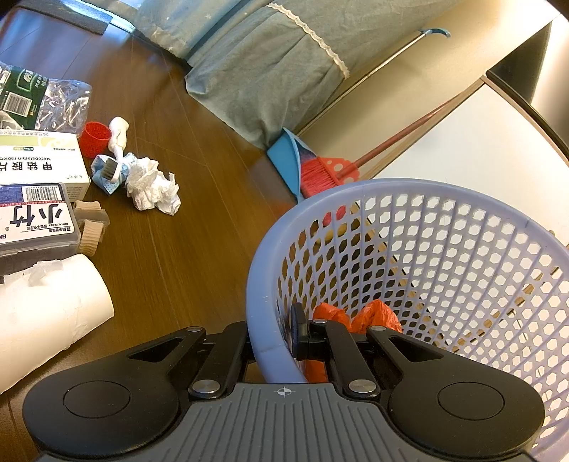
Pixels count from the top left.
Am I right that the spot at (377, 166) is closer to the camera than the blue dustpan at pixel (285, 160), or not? yes
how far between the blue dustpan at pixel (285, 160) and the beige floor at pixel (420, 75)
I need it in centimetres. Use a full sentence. The beige floor at pixel (420, 75) lies at a distance from the blue dustpan at pixel (285, 160) of about 64.5 centimetres.
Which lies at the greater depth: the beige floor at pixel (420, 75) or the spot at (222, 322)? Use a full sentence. Ranking the beige floor at pixel (420, 75) and the spot at (222, 322) by depth, the farther comes out as the beige floor at pixel (420, 75).
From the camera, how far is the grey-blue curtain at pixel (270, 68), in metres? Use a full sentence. The grey-blue curtain at pixel (270, 68) has a depth from the camera of 0.603 metres.
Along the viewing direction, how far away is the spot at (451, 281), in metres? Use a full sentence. From the viewpoint of this photo, the spot at (451, 281) is 0.231 metres away.
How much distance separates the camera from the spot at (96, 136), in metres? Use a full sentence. Looking through the camera, the spot at (96, 136) is about 0.205 metres away.
